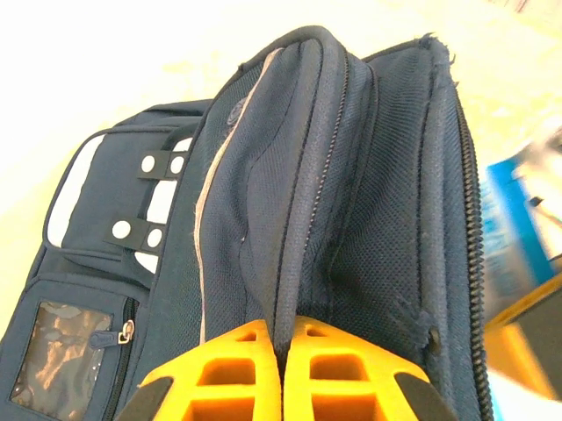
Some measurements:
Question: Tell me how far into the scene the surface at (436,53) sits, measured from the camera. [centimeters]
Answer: 9.7 cm

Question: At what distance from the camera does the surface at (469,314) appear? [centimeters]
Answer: 8.4 cm

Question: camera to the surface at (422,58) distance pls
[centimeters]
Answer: 10.0 cm

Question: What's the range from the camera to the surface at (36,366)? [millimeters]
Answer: 326 mm

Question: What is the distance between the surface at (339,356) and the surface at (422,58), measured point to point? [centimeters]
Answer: 8.6 cm

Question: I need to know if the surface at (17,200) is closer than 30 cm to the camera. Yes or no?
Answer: No

